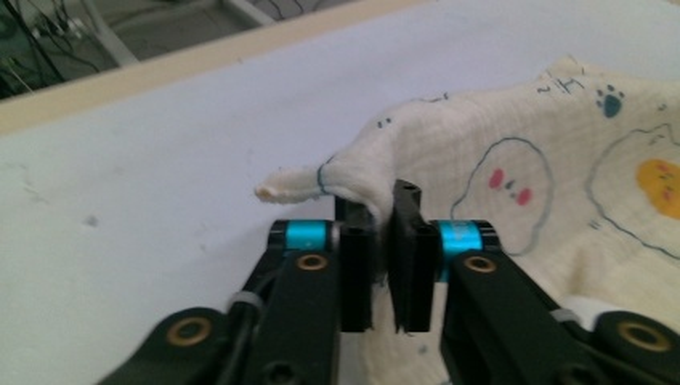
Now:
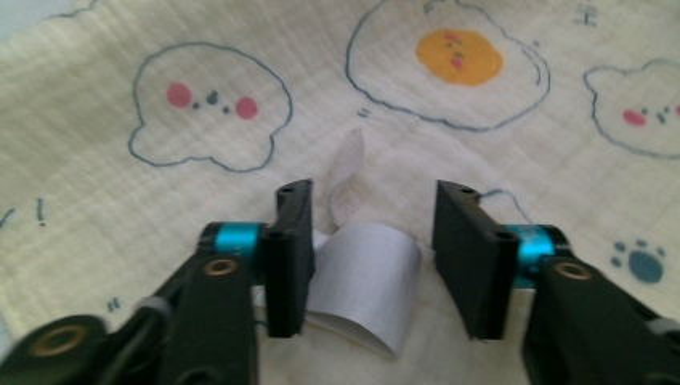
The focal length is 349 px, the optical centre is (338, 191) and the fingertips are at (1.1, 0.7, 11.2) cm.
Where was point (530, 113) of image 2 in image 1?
out of view
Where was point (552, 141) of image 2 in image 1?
out of view
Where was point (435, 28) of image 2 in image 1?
[651, 157]
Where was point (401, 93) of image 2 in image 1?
[626, 215]
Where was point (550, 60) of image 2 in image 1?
out of view
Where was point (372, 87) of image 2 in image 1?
[604, 202]
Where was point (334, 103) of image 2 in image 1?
[576, 209]
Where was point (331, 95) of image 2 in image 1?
[575, 200]
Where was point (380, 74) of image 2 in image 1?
[609, 190]
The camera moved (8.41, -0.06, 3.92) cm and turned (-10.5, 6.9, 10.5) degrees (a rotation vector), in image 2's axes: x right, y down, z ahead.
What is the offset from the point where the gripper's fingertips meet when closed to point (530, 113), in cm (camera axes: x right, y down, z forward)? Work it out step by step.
In image 1: out of view, so can't triangulate
Estimated depth ~ 14.0 cm
Right of the camera = (x - centre x) * depth / focal length = (530 - 338) * 14.0 / 349 = 7.7 cm
Down from the camera = (y - centre y) * depth / focal length = (113 - 191) * 14.0 / 349 = -3.1 cm
Offset = (right, down, depth) - fingertips = (7.7, -3.1, 14.0) - (1.1, 0.7, 11.2) = (6.6, -3.8, 2.8) cm
Between the fingers? no
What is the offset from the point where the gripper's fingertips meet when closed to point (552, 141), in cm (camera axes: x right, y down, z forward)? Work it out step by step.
In image 1: out of view, so can't triangulate
Estimated depth ~ 13.3 cm
Right of the camera = (x - centre x) * depth / focal length = (552 - 338) * 13.3 / 349 = 8.2 cm
Down from the camera = (y - centre y) * depth / focal length = (141 - 191) * 13.3 / 349 = -1.9 cm
Offset = (right, down, depth) - fingertips = (8.2, -1.9, 13.3) - (1.1, 0.7, 11.2) = (7.1, -2.6, 2.1) cm
Between the fingers? no
